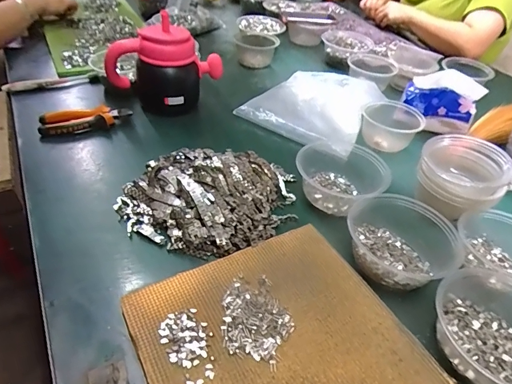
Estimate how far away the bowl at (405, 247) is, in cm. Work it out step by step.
Opposite edges: (351, 245), (463, 245)
Physical span parallel to the image plane ≈ 14.4 cm
Span in the image = 463 − 351 = 112 px
Focal length ≈ 370 px
Depth = focal length × physical span ÷ span in the image = 370 × 14.4 ÷ 112 = 47.6 cm
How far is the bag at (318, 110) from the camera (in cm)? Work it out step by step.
Opposite edges: (240, 106), (355, 142)
Physical span parallel to the image plane ≈ 25.1 cm
Span in the image = √((355 − 240)² + (142 − 106)²) = 121 px
Depth = focal length × physical span ÷ span in the image = 370 × 25.1 ÷ 121 = 76.8 cm
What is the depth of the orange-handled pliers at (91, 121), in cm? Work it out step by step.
Opposite edges: (38, 126), (132, 113)
Physical span parallel to the image plane ≈ 16.8 cm
Span in the image = √((132 − 38)² + (126 − 113)²) = 95 px
Depth = focal length × physical span ÷ span in the image = 370 × 16.8 ÷ 95 = 65.4 cm
